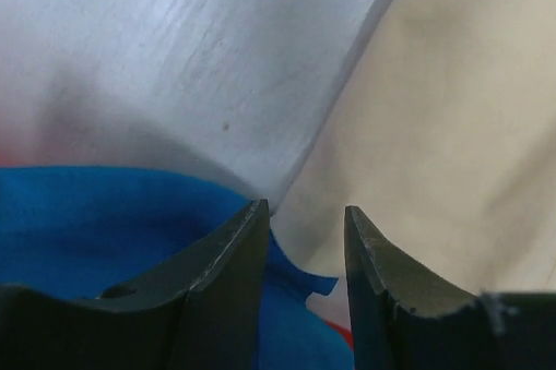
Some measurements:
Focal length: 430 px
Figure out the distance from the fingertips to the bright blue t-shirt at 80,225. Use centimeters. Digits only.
7.2

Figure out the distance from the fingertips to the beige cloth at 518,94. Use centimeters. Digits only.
9.2

